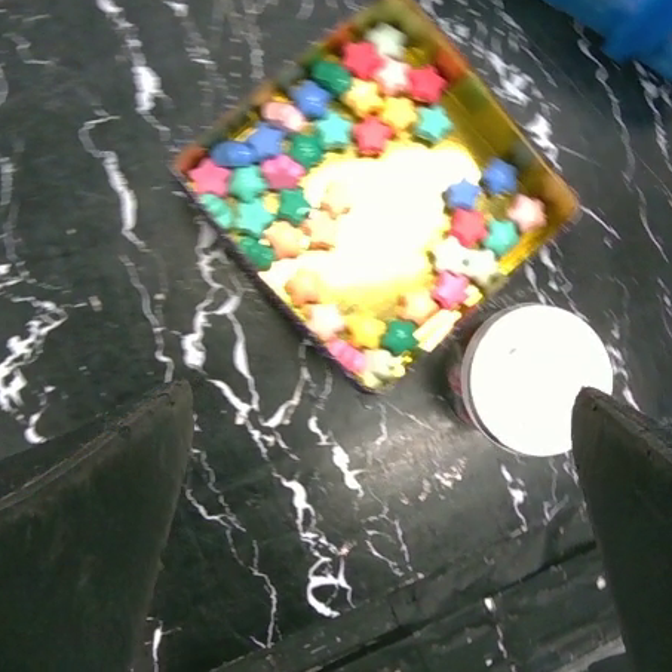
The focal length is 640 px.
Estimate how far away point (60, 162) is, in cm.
37.7
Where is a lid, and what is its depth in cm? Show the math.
Location: (537, 353)
Edge pixels: (491, 435), (578, 316)
Size in the image = √((578 - 491)² + (435 - 316)²) = 147 px
Real size ≈ 8.2 cm
Distance from the camera = focal length × real size / size in the image = 640 × 8.2 / 147 = 35.7 cm
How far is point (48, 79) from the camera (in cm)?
37.7
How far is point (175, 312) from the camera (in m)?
0.39
